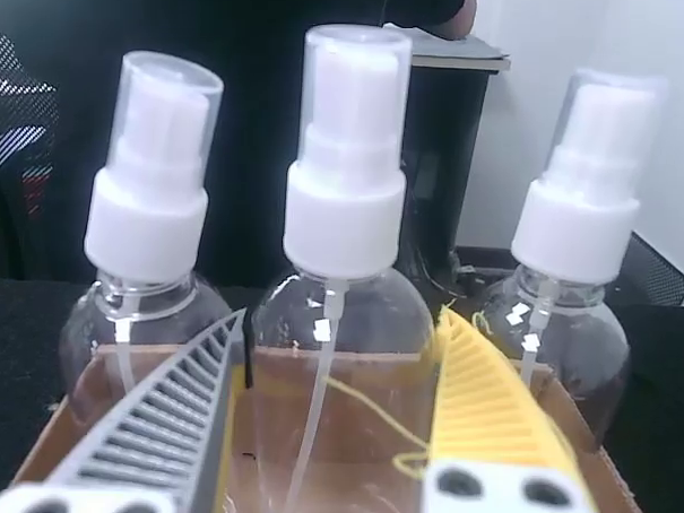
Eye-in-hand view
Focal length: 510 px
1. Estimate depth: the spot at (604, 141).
10.4 centimeters
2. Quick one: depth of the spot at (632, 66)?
124.3 centimeters
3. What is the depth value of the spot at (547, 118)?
153.6 centimeters
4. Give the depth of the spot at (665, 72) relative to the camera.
112.6 centimeters
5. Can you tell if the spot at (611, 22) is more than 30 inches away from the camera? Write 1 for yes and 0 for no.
1
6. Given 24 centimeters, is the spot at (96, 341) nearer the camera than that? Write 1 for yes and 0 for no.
1
